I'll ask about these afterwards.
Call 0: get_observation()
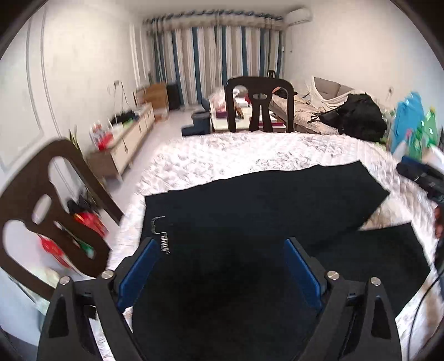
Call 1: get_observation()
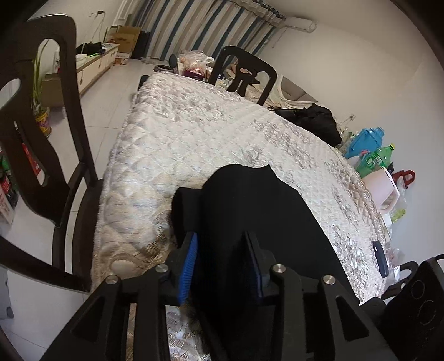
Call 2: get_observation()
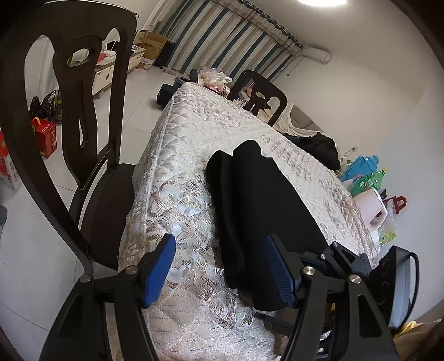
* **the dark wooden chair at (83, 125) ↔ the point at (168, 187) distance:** 11 inches.
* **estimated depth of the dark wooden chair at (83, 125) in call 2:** 10 inches.
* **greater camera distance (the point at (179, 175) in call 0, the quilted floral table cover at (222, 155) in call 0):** The quilted floral table cover at (222, 155) in call 0.
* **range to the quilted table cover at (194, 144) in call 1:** 10 inches.
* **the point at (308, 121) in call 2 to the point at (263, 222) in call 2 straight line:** 117 inches.
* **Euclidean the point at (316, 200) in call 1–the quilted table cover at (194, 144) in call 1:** 11 inches.
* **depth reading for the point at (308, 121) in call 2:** 97 inches.
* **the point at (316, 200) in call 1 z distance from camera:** 13 inches.
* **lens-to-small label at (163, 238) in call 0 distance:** 10 inches.
